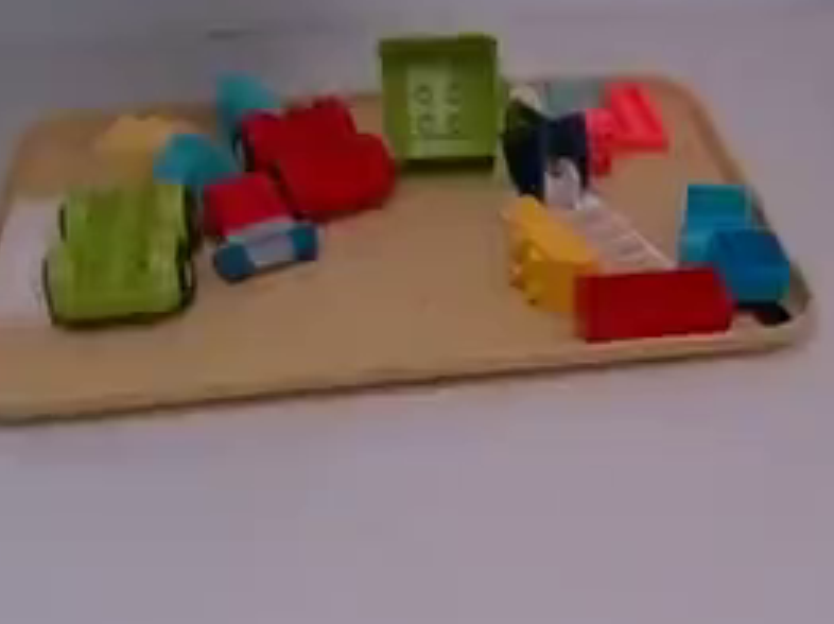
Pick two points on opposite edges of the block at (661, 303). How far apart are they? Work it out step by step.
Actual span ≈ 6.8 cm
Opposite edges: (576, 309), (731, 299)
Span in the image = √((731 - 576)² + (309 - 299)²) = 155 px
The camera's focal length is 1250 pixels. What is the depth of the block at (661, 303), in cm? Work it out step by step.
Distance = focal length × actual span / span in the image = 1250 × 6.8 / 155 = 54.8 cm
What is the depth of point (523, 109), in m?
0.673
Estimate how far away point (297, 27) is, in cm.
83.4
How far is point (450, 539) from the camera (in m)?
0.459
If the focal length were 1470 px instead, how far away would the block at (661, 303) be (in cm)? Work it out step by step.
Distance = focal length × actual span / span in the image = 1470 × 6.8 / 155 = 64.5 cm
